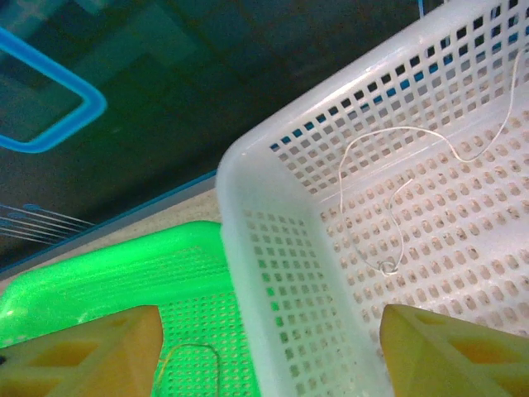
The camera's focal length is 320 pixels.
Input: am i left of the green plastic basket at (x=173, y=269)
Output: No
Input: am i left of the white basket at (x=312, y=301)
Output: Yes
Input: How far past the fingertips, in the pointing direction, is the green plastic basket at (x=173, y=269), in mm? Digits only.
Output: 193
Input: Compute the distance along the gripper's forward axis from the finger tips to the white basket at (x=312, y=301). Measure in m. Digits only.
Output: 0.121
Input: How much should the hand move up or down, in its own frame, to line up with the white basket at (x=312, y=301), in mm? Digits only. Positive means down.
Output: 107
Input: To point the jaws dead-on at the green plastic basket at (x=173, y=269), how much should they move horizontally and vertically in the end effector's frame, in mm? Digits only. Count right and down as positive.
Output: [-94, 132]
